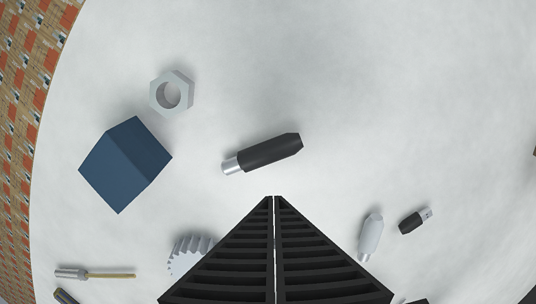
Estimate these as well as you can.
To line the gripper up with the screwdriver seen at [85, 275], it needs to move 218 mm to the left.
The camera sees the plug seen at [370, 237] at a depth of 176 mm.
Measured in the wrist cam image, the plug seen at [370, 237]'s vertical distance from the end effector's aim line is 49 mm down.
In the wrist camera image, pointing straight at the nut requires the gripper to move up.
